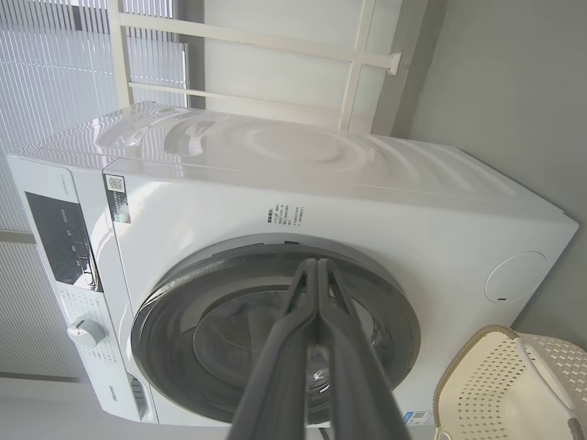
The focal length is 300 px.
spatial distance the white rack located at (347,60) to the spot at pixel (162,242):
109 cm.
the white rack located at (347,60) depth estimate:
121 cm.
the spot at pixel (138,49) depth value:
128 cm.
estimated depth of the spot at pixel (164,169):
40 cm.
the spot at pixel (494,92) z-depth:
71 cm.
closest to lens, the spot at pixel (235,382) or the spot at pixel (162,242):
The spot at pixel (162,242).
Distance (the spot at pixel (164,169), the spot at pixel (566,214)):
65 cm.
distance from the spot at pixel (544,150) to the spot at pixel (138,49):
144 cm.
